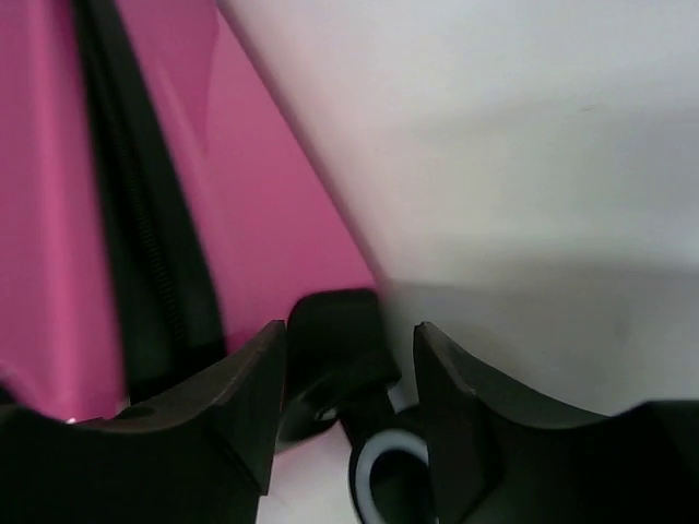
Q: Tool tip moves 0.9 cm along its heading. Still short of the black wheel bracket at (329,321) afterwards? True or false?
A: true
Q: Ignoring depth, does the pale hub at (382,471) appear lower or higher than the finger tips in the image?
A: lower
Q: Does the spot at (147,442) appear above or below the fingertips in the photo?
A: below
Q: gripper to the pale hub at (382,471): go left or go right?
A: right
